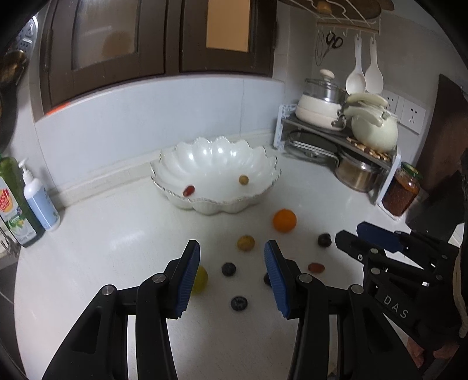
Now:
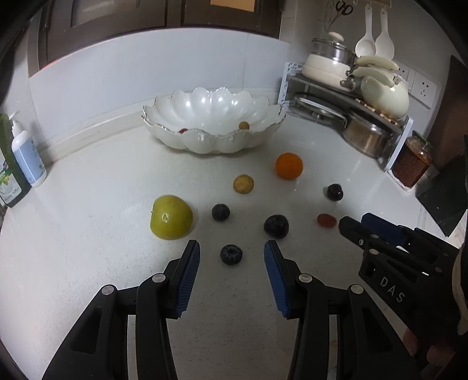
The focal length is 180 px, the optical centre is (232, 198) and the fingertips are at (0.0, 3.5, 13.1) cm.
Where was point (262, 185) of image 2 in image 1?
[262, 239]
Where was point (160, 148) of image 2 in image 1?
[168, 205]
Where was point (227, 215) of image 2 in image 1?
[234, 271]
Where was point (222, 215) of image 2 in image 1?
[230, 272]
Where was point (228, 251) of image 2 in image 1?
[236, 301]
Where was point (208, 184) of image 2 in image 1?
[216, 243]
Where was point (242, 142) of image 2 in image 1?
[243, 205]
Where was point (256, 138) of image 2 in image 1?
[256, 199]
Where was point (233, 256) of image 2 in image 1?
[240, 305]
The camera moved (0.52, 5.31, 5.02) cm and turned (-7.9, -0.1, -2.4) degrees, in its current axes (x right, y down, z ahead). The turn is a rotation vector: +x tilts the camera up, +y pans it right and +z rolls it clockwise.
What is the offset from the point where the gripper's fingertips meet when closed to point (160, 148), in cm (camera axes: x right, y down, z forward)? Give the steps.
Same point in image 1: (168, 205)
Lens distortion: too large to triangulate
Depth ~ 31.9 cm
Right of the camera ~ -13.9 cm
Down from the camera ~ -9.5 cm
From the fingertips = (right, down, depth) - fingertips = (-13.9, -9.5, 31.9) - (0.0, 3.5, 13.1) = (-13.9, -13.0, 18.8) cm
If I closed now, would that point be between the fingertips? no
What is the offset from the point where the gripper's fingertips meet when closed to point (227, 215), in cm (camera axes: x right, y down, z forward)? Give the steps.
Same point in image 1: (234, 271)
Lens distortion: too large to triangulate
Depth ~ 21.4 cm
Right of the camera = (x - centre x) * depth / focal length = (227 - 232) * 21.4 / 180 = -0.6 cm
Down from the camera = (y - centre y) * depth / focal length = (215 - 198) * 21.4 / 180 = 2.0 cm
From the fingertips = (right, down, depth) - fingertips = (-0.6, 2.0, 21.4) - (0.0, 3.5, 13.1) = (-0.6, -1.5, 8.3) cm
If I closed now, would that point be between the fingertips? no
